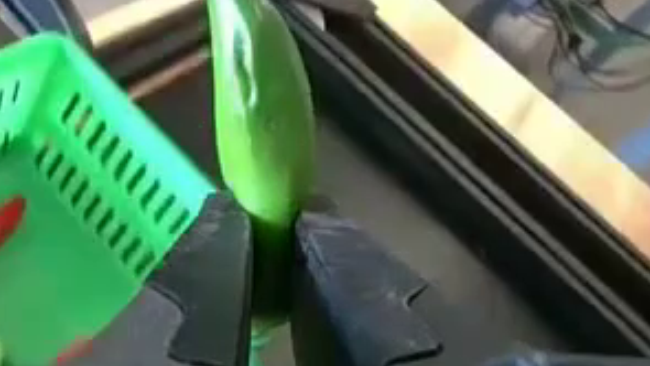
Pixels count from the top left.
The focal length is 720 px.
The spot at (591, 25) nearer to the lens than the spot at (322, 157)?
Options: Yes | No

No

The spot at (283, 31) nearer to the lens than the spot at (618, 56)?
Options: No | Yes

Yes

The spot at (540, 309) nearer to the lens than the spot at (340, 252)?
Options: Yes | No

No

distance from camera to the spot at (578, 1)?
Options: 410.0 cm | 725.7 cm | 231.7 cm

231.7 cm

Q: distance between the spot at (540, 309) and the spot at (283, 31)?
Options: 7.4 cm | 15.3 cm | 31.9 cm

31.9 cm

